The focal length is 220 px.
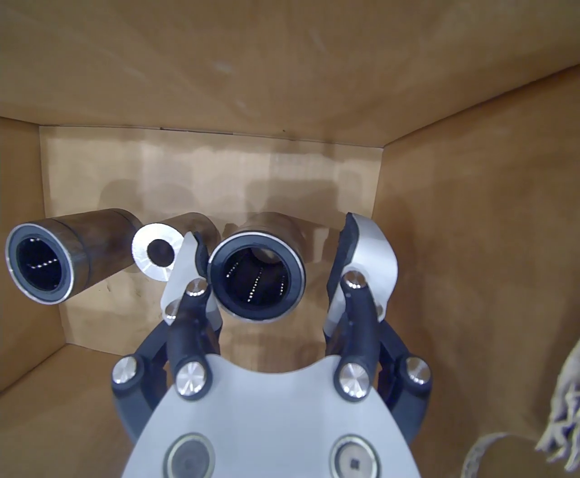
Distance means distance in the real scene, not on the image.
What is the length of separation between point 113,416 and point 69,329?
0.371 feet

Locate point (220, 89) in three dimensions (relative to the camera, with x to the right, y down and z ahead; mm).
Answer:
(-25, -58, 86)

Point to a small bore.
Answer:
(157, 254)

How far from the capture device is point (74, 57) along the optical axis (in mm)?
63

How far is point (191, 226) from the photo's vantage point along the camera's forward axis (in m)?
0.146

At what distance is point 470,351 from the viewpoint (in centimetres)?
6.8

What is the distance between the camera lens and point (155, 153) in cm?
16.8

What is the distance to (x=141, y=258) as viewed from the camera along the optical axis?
0.436 ft

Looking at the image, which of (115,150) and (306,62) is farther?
(115,150)

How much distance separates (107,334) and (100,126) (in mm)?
192

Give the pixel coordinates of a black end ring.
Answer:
(255, 280)

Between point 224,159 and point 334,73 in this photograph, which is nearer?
point 334,73

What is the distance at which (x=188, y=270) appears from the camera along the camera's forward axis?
96 millimetres

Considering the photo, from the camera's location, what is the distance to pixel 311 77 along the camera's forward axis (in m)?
0.069

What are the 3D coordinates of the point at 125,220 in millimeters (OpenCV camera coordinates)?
(-124, -8, 168)

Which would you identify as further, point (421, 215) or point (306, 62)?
point (421, 215)

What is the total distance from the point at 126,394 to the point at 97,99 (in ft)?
0.442

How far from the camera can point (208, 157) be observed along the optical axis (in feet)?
0.544

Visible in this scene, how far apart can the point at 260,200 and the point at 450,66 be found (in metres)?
0.135
